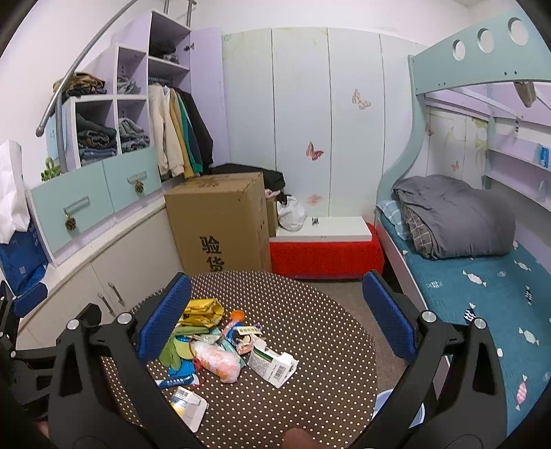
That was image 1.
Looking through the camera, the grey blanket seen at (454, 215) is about 86.4 cm away.
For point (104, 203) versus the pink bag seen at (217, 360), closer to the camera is the pink bag seen at (217, 360).
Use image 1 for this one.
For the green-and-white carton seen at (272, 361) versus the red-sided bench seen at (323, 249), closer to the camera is the green-and-white carton.
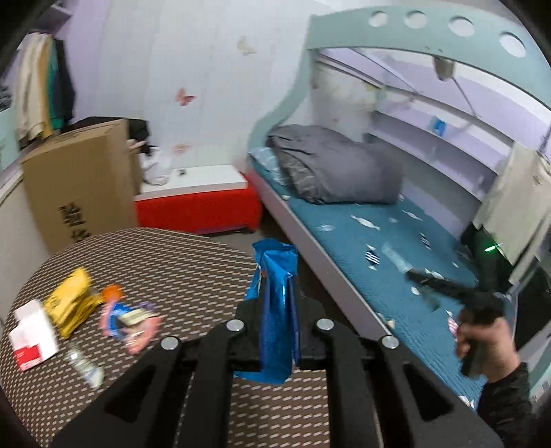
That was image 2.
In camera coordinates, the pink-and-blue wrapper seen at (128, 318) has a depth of 19.1 cm.
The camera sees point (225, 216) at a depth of 130.5 cm.
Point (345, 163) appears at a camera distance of 111.5 cm.
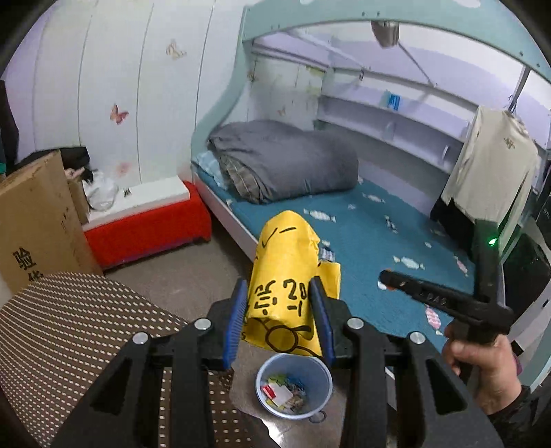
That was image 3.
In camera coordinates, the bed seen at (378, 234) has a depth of 98.7 cm.
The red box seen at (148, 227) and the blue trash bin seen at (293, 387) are 109.3 cm apart.
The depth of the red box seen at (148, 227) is 103.8 cm.
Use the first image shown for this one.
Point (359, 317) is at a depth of 113.8 cm.
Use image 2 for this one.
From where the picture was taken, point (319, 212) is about 107.3 cm away.
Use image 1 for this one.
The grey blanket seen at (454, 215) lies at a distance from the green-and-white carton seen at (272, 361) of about 116.9 cm.
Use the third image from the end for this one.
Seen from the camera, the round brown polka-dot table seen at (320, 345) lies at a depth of 33.5 cm.
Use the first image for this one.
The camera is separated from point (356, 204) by 155.8 cm.
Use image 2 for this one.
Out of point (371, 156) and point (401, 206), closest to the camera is point (371, 156).
